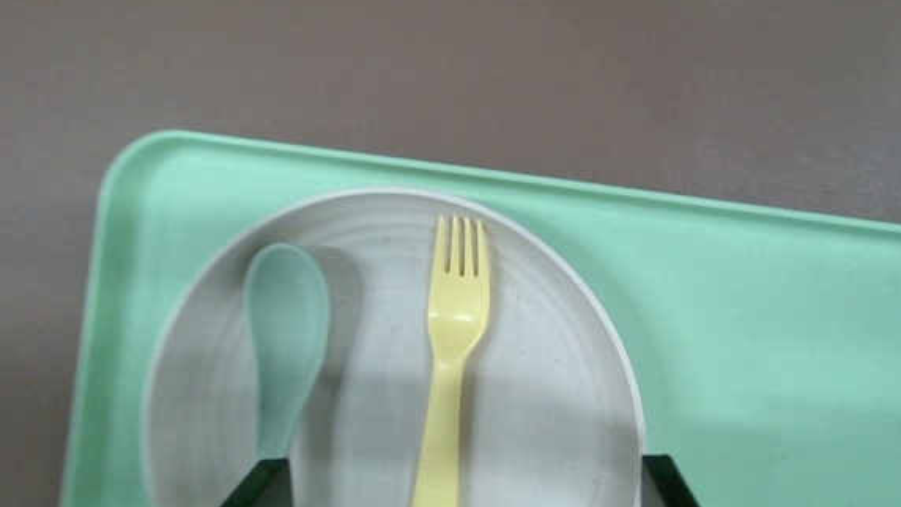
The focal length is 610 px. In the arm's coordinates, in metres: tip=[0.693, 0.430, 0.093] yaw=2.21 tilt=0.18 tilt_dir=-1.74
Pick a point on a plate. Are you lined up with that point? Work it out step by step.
Plate: pixel (550, 372)
Where the gripper would land: (506, 396)
Gap right in the image: about 0.018 m
Gap up in the image: about 0.010 m
Image right, in the arm's axes = (cos(yaw), sin(yaw)) = (cos(2.21), sin(2.21)) = (-0.597, 0.803)
Image up, in the arm's axes = (-sin(yaw), cos(yaw)) = (-0.803, -0.597)
Move = gap right * image right + gap up * image up = 0.018 * (-0.597, 0.803) + 0.010 * (-0.803, -0.597) = (-0.019, 0.008) m
New position = tip + move = (0.693, 0.430) + (-0.019, 0.008) = (0.674, 0.438) m
Length of the move = sqrt((-0.019)^2 + 0.008^2) = 0.021 m
Lined up (within 0.02 m)? 0.021 >= 0.02, so no
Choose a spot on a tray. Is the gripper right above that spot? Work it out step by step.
Tray: pixel (819, 340)
Where the gripper would land: (506, 396)
Gap right in the image: about 0.125 m
Gap up in the image: about 0.023 m
Image right, in the arm's axes = (cos(yaw), sin(yaw)) = (cos(2.21), sin(2.21)) = (-0.597, 0.803)
Image up, in the arm's axes = (-sin(yaw), cos(yaw)) = (-0.803, -0.597)
Move = gap right * image right + gap up * image up = 0.125 * (-0.597, 0.803) + 0.023 * (-0.803, -0.597) = (-0.093, 0.087) m
New position = tip + move = (0.693, 0.430) + (-0.093, 0.087) = (0.600, 0.517) m
Length of the move = sqrt((-0.093)^2 + 0.087^2) = 0.127 m
Lined up (within 0.02 m)? 0.127 >= 0.02, so no
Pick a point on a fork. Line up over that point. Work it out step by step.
Fork: pixel (449, 405)
Where the gripper would land: (506, 396)
Gap right in the image: about -0.023 m
Gap up in the image: about -0.002 m
Image right, in the arm's axes = (cos(yaw), sin(yaw)) = (cos(2.21), sin(2.21)) = (-0.597, 0.803)
Image up, in the arm's axes = (-sin(yaw), cos(yaw)) = (-0.803, -0.597)
Move = gap right * image right + gap up * image up = -0.023 * (-0.597, 0.803) + (-0.002) * (-0.803, -0.597) = (0.015, -0.017) m
New position = tip + move = (0.693, 0.430) + (0.015, -0.017) = (0.708, 0.413) m
Length of the move = sqrt(0.015^2 + (-0.017)^2) = 0.023 m
Lined up already (within 0.02 m)? 0.023 >= 0.02, so no
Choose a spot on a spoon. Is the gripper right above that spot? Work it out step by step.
Spoon: pixel (287, 325)
Where the gripper would land: (506, 396)
Gap right in the image: about -0.091 m
Gap up in the image: about 0.030 m
Image right, in the arm's axes = (cos(yaw), sin(yaw)) = (cos(2.21), sin(2.21)) = (-0.597, 0.803)
Image up, in the arm's axes = (-sin(yaw), cos(yaw)) = (-0.803, -0.597)
Move = gap right * image right + gap up * image up = -0.091 * (-0.597, 0.803) + 0.030 * (-0.803, -0.597) = (0.030, -0.091) m
New position = tip + move = (0.693, 0.430) + (0.030, -0.091) = (0.723, 0.339) m
Length of the move = sqrt(0.030^2 + (-0.091)^2) = 0.096 m
Lined up (within 0.02 m)? 0.096 >= 0.02, so no
